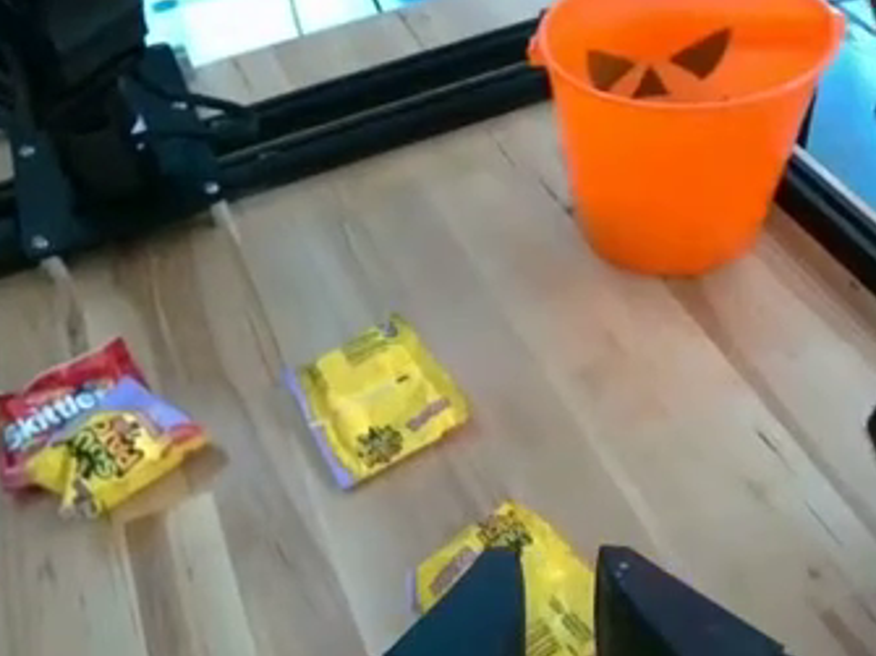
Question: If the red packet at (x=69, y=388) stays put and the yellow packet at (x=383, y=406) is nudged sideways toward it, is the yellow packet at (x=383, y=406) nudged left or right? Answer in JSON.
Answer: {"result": "left"}

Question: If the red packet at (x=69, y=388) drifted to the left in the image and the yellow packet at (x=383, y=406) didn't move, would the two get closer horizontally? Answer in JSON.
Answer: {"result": "no"}

